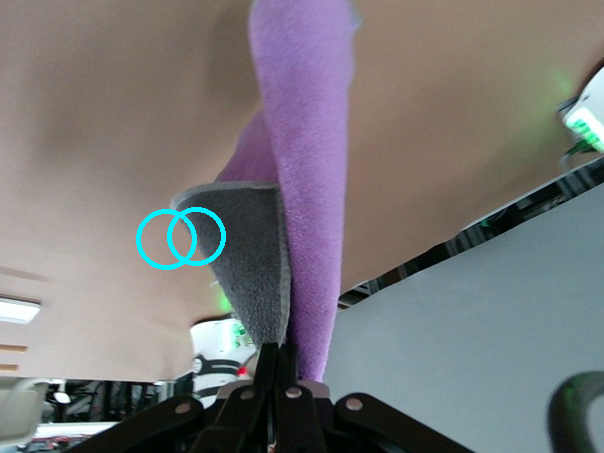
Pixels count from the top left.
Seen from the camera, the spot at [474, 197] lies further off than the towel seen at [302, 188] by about 544 millimetres.
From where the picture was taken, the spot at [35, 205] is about 560 millimetres away.
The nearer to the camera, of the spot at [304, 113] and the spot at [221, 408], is the spot at [221, 408].
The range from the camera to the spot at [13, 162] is 488 millimetres.
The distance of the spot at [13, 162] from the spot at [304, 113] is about 509 millimetres.
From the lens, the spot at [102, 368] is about 1212 millimetres away.
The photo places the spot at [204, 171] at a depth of 555 millimetres.
